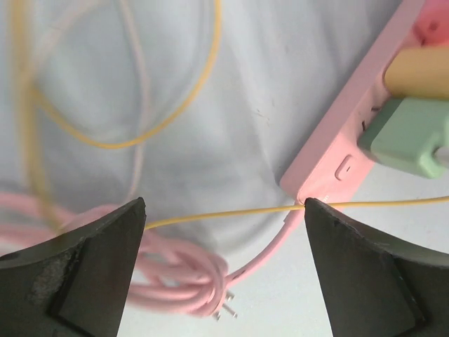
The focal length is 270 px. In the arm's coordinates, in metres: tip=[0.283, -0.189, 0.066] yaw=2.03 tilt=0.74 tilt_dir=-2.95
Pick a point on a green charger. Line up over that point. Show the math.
Green charger: pixel (405, 138)
Spot straight below the gripper: (204, 178)
Gap right in the image ≈ 0.112 m
Gap up in the image ≈ 0.030 m
Image right, in the arm's axes = (cos(yaw), sin(yaw)) = (cos(2.03), sin(2.03)) = (-0.443, 0.896)
Image up, in the arm's axes = (-sin(yaw), cos(yaw)) = (-0.896, -0.443)
Move = gap right × image right + gap up × image up = 0.112 × (-0.443, 0.896) + 0.030 × (-0.896, -0.443) = (-0.076, 0.087) m
New position = tip + move = (0.283, -0.189) + (-0.076, 0.087) = (0.207, -0.102) m
Length of the move = √((-0.076)² + 0.087²) = 0.116 m
Lined up before moving (within 0.02 m)? 0.116 ≥ 0.02, so no
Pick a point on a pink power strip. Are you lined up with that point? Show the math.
Pink power strip: pixel (330, 168)
Spot straight below the gripper: (204, 178)
Gap right in the image ≈ 0.085 m
Gap up in the image ≈ 0.007 m
Image right, in the arm's axes = (cos(yaw), sin(yaw)) = (cos(2.03), sin(2.03)) = (-0.443, 0.896)
Image up, in the arm's axes = (-sin(yaw), cos(yaw)) = (-0.896, -0.443)
Move = gap right × image right + gap up × image up = 0.085 × (-0.443, 0.896) + 0.007 × (-0.896, -0.443) = (-0.044, 0.073) m
New position = tip + move = (0.283, -0.189) + (-0.044, 0.073) = (0.239, -0.116) m
Length of the move = √((-0.044)² + 0.073²) = 0.085 m
Lined up (within 0.02 m)? 0.085 ≥ 0.02, so no
